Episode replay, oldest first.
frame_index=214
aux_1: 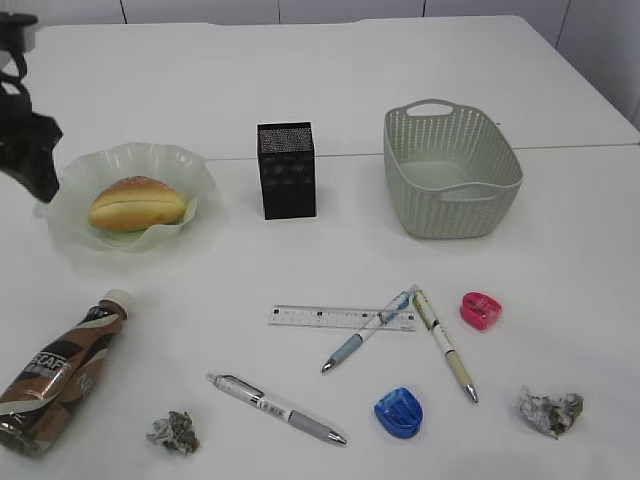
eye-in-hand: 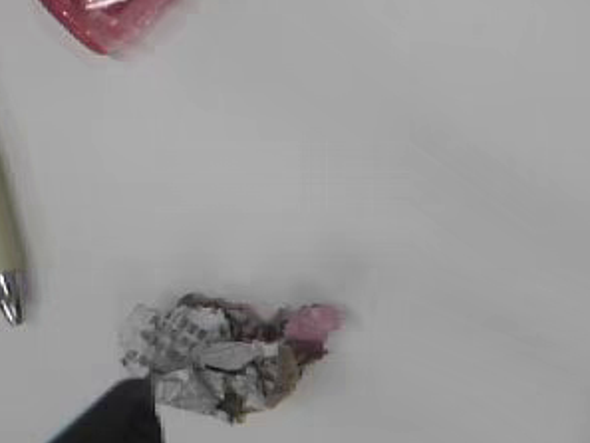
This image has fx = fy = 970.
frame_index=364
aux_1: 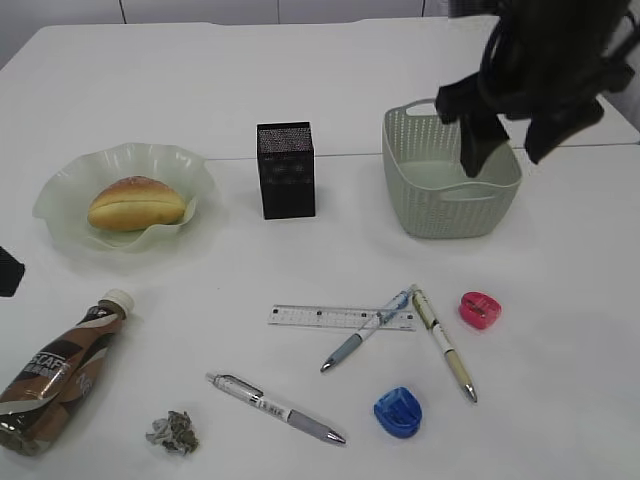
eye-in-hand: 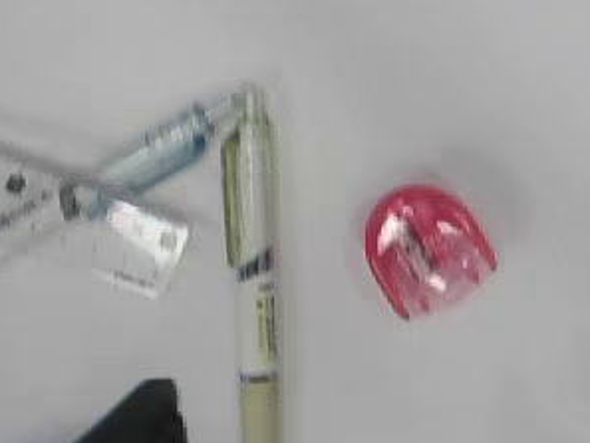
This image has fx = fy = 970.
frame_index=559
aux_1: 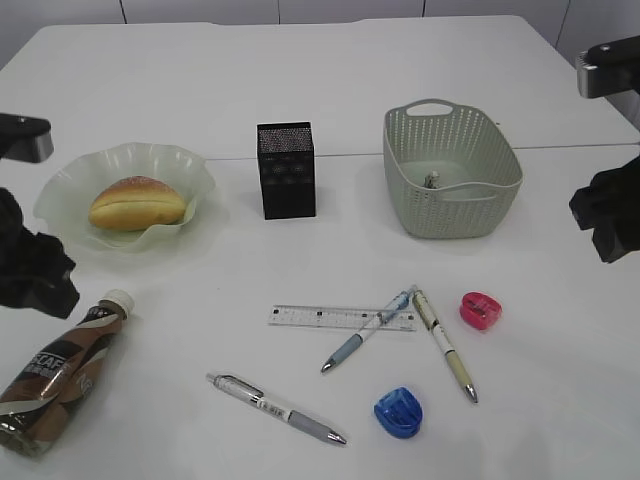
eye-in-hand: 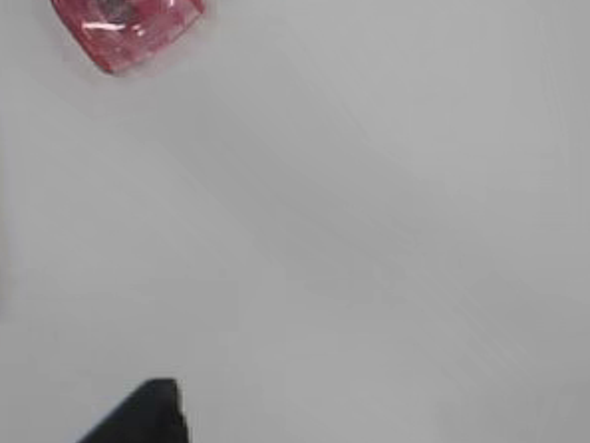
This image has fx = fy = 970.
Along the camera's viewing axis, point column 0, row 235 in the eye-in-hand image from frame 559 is 30.3 cm out.
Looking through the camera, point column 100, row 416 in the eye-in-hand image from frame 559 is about 30.7 cm away.
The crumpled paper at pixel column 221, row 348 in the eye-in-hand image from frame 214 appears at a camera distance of 29.3 cm.
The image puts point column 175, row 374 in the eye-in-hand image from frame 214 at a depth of 29.7 cm.
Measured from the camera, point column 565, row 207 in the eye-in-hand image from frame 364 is 31.2 cm away.
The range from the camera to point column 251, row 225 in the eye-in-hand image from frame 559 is 30.8 cm.
